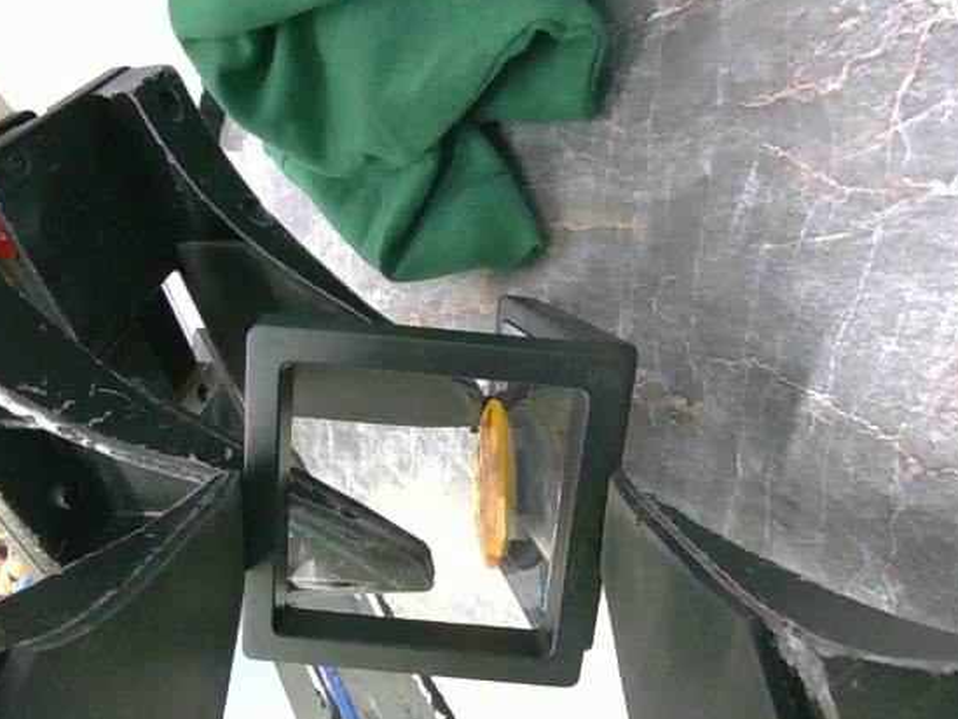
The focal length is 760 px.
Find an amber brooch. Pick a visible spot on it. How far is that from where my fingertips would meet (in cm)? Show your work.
Where the fingertips would meet: at (426, 485), depth ~ 15.0 cm
Amber brooch: at (494, 482), depth ~ 16.0 cm
Ahead = object depth - fingertip depth = 16.0 - 15.0 = 1.0 cm
Right of the fingertips ~ 1.4 cm
Down from the fingertips ~ 0.1 cm
Straight-line distance = sqrt(ahead**2 + right**2 + down**2) = sqrt(1.0**2 + 1.4**2 + 0.1**2) = 1.7 cm
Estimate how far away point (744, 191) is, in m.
0.153
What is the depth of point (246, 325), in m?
0.204
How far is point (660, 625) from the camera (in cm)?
8.0
